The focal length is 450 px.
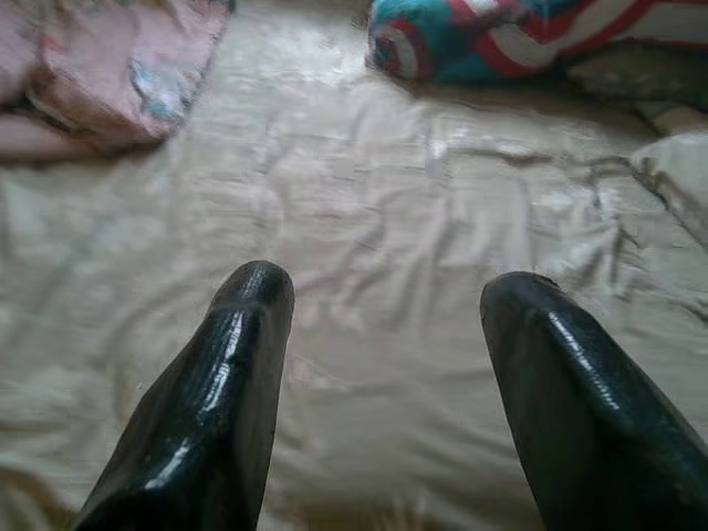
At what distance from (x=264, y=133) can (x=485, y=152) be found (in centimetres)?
39.7

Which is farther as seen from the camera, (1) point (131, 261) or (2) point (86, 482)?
(1) point (131, 261)

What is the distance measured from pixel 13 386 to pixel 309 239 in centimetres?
32.7

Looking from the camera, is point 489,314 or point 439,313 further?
point 439,313

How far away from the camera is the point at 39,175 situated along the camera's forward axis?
21.59 inches

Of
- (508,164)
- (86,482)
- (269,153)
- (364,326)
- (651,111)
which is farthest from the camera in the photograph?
(651,111)

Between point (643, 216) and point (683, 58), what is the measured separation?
49.9cm

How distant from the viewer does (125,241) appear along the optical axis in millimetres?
505

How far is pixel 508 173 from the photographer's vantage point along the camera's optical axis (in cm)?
78.6

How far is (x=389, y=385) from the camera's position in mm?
433

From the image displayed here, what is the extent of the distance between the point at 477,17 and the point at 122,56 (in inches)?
27.16

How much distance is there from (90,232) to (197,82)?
0.408 m

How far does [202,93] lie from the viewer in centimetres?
78.7

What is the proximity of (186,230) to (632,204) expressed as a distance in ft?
2.450

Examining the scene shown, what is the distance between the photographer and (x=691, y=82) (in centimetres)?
101.2

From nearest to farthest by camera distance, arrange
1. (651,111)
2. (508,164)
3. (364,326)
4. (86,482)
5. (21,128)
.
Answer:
(86,482)
(364,326)
(21,128)
(508,164)
(651,111)

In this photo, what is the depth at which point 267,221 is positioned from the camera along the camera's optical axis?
1.894ft

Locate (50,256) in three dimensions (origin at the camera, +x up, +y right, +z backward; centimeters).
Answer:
(0.7, -32.0, -46.7)

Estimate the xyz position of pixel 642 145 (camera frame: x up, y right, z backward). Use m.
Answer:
(0.251, 0.612, -0.939)

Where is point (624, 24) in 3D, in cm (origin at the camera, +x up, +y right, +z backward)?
(49.3, 55.9, -91.4)

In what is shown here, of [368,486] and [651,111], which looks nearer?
[368,486]

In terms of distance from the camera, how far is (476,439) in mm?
408

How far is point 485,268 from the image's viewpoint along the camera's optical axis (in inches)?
22.91
